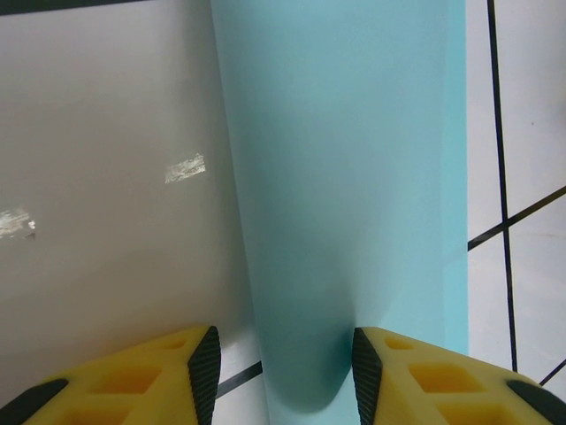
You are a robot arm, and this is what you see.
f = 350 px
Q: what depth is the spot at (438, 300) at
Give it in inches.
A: approximately 5.3 inches
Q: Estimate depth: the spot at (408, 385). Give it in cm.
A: approximately 6.2 centimetres
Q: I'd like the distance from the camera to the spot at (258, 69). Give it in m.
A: approximately 0.088 metres
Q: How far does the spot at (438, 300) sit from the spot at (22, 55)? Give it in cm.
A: approximately 14.4 centimetres
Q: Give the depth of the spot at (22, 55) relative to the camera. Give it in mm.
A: approximately 67 millimetres
